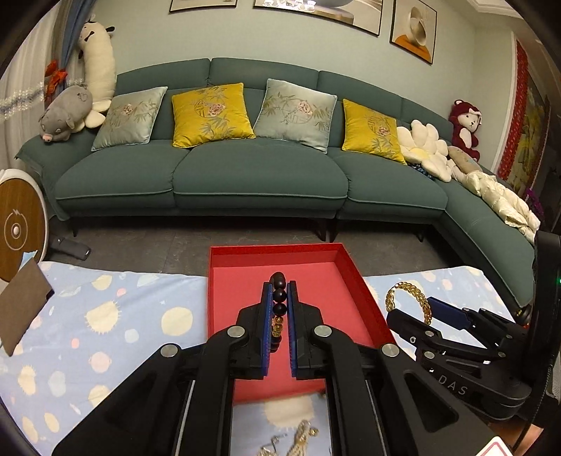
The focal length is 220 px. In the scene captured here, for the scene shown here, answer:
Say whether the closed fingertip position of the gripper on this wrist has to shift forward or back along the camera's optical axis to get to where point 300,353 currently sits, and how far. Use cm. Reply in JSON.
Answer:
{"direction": "back", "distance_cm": 6.1}

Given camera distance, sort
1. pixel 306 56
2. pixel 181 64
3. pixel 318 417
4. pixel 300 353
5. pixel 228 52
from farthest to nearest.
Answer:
pixel 306 56, pixel 228 52, pixel 181 64, pixel 318 417, pixel 300 353

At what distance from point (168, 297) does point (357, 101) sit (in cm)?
153.4

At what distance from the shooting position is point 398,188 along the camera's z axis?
90.6 centimetres

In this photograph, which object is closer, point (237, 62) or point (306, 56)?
point (237, 62)

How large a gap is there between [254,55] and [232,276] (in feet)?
4.75

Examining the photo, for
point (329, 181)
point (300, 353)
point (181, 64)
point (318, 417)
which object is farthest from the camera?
point (181, 64)

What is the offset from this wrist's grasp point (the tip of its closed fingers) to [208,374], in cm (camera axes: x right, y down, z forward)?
(-2.2, 0.6, -7.8)

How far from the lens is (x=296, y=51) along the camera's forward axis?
3.548ft

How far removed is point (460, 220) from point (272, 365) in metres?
1.19

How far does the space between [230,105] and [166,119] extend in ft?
1.26

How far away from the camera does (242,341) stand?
0.07 m

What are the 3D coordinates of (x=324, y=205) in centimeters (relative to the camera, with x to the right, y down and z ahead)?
(17.4, -12.7, 88.1)

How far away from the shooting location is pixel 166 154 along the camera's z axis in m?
0.81

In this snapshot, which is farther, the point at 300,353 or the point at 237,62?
the point at 237,62

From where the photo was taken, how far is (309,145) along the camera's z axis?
1.08m

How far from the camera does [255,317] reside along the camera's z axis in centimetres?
9.1

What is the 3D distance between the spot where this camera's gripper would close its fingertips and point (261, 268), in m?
0.26

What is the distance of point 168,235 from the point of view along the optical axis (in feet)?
3.19

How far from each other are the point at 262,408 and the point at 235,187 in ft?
2.31

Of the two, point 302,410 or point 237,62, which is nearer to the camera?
point 302,410

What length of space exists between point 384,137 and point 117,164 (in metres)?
1.41

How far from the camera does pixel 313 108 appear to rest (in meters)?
1.03

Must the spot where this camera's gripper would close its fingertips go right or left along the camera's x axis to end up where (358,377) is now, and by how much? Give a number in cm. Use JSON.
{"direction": "right", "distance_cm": 2.3}

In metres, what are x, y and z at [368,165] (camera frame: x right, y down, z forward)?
(0.428, -0.345, 0.974)

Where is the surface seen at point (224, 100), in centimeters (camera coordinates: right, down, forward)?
(-30.4, -71.8, 96.6)

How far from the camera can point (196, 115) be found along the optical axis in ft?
3.01
